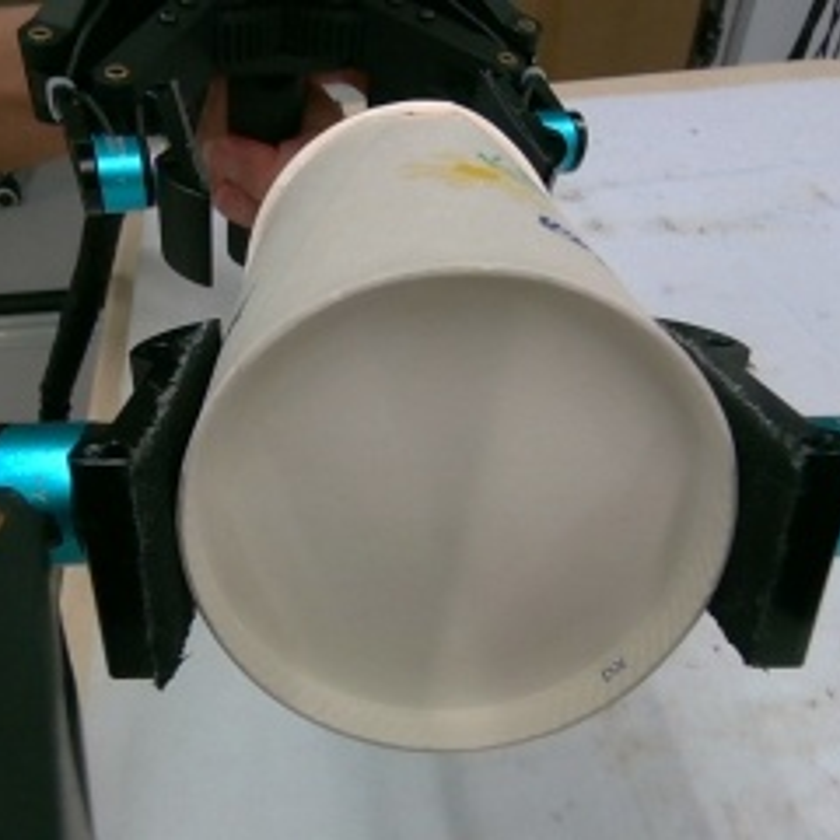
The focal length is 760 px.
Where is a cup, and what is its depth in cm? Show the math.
Pixel: (460, 474)
Opposite edges: (212, 627), (624, 291)
Span in pixels = sqrt((624 - 212)^2 + (627 - 291)^2) = 532 px
Real span ≈ 5.3 cm
Distance from the camera = focal length * real span / span in pixels = 760 * 5.3 / 532 = 7.6 cm
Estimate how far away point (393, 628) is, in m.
0.081
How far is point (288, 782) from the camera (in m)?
0.196
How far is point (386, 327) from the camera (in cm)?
6.8
